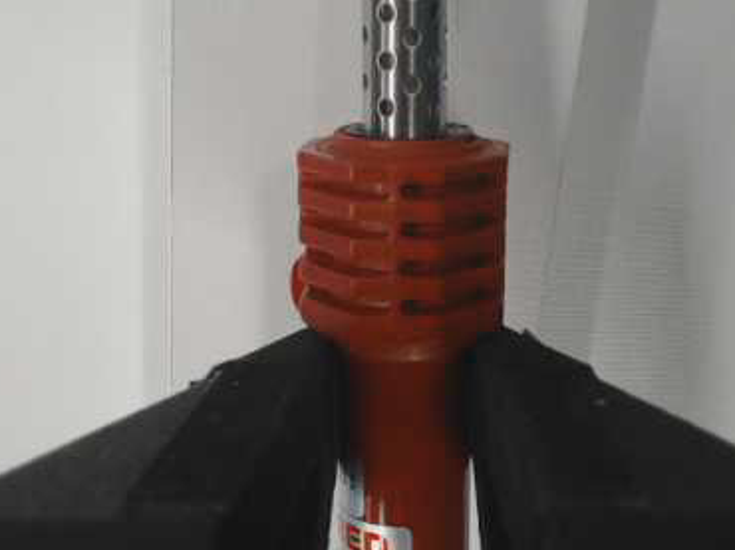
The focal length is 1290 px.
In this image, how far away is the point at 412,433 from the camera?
0.480 feet

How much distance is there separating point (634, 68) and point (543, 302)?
0.043 meters

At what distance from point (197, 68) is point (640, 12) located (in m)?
0.064

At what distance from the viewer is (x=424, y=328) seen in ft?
0.467

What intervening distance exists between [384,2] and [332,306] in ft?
0.113

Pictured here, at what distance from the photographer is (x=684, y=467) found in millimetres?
93

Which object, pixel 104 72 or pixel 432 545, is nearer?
pixel 432 545

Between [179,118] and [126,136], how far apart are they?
0.038 ft

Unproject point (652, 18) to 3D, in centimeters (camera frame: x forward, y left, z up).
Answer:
(18.7, -4.1, 3.7)

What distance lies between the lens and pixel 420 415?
0.146 m

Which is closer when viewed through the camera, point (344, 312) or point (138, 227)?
point (344, 312)

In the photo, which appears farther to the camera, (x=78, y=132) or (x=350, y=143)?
(x=78, y=132)

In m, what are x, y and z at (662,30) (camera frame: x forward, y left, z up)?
(0.188, -0.043, 0.036)

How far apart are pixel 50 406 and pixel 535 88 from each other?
0.099m

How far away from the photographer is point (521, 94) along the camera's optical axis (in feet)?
0.618

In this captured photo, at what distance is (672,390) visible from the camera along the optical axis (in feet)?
0.733

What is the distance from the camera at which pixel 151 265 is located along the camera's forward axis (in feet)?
0.679

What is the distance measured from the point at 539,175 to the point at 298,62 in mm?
41

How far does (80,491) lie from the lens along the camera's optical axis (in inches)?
3.52

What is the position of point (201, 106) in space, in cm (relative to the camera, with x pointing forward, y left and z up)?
(18.6, 2.4, 2.4)

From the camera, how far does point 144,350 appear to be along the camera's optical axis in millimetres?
216
